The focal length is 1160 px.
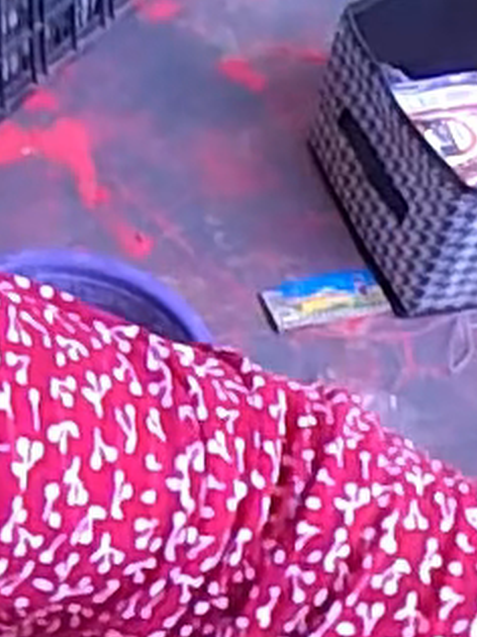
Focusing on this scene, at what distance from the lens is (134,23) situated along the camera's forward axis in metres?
1.50

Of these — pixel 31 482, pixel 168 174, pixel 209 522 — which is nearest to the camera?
pixel 31 482

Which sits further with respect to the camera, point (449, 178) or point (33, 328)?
point (449, 178)

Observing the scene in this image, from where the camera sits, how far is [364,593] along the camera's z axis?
0.34 m

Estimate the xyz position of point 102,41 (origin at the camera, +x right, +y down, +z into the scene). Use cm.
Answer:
(-17.6, -35.8, 147.8)

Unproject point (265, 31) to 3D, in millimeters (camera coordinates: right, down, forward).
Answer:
(37, -392, 1571)

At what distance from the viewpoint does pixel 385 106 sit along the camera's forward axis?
3.823 ft

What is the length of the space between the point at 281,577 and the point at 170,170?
3.374 feet

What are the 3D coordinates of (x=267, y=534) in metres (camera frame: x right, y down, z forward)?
(0.008, 0.061, 0.337)

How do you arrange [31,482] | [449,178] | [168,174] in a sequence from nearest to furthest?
[31,482] → [449,178] → [168,174]

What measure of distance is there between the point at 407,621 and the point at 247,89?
45.73 inches

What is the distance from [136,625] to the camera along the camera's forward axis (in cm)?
33.0

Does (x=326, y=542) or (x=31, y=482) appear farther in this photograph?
(x=326, y=542)

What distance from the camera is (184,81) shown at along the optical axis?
1.43 m

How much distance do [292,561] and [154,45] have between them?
1209 millimetres

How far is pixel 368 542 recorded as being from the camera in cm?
33.8

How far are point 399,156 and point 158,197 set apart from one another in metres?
0.31

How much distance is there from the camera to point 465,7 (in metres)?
1.30

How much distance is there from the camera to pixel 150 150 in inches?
52.56

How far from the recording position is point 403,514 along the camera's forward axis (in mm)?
344

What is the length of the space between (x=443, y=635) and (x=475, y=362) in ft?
2.74

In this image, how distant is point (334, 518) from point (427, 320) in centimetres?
85.3
